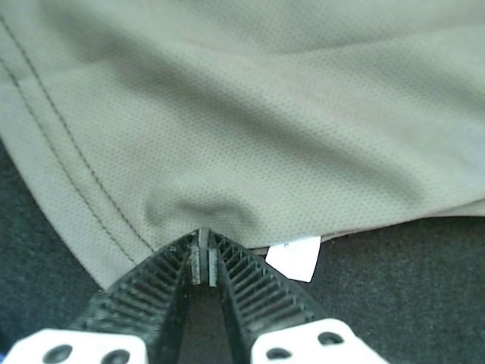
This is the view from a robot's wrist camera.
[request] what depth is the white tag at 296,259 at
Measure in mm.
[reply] 152 millimeters.
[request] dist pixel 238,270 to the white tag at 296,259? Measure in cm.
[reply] 4.6 centimeters.
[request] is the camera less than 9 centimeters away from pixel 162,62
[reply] Nope.
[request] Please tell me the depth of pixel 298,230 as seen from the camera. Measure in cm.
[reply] 14.5 centimeters.
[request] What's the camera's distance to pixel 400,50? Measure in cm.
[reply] 15.1 centimeters.
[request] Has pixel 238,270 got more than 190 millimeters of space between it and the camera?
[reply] Nope.
